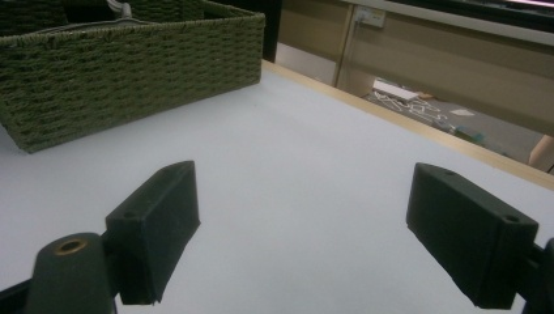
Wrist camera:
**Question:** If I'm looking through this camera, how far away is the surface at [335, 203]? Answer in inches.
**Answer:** Around 11.8 in.

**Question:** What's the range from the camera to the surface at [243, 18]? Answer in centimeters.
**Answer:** Around 45.1 cm.

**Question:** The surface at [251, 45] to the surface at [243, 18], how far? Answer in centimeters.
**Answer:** Around 4.8 cm.

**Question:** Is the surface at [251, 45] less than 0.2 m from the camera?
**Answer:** Nope.

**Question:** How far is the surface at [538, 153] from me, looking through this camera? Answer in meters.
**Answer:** Around 1.534 m.

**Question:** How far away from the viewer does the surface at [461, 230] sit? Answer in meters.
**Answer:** Around 0.078 m.

